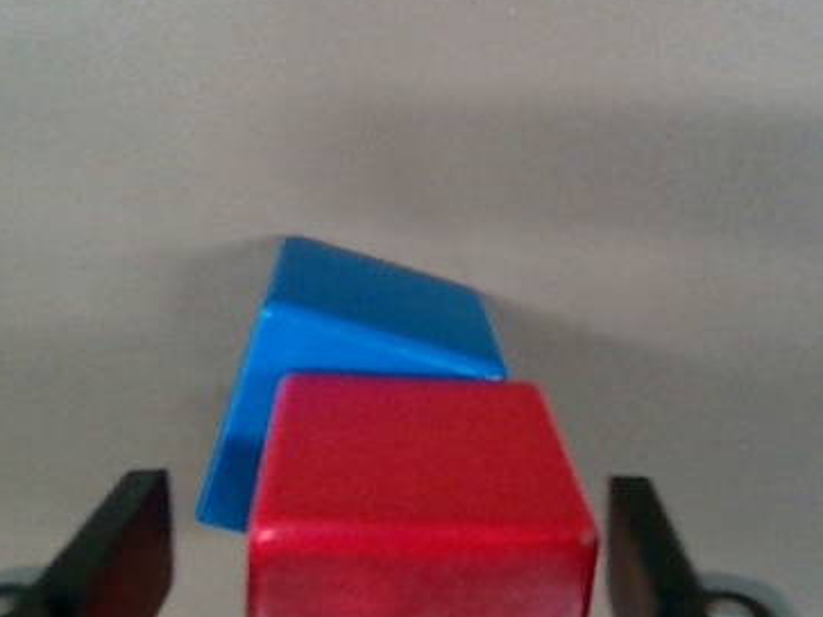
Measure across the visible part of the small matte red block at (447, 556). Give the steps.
Real span ~ 4.9 cm
Endpoints: (249, 550), (595, 561)
Span in pixels = sqrt((595 - 249)**2 + (561 - 550)**2) = 346 px
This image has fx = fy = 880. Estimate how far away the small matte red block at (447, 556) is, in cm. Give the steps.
Depth = focal length * real span / span in pixels = 880 * 4.9 / 346 = 12.5 cm
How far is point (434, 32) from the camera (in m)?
0.203
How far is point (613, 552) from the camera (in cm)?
14.4
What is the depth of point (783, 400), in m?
0.232
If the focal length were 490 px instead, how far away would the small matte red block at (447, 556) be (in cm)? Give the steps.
Depth = focal length * real span / span in pixels = 490 * 4.9 / 346 = 6.9 cm
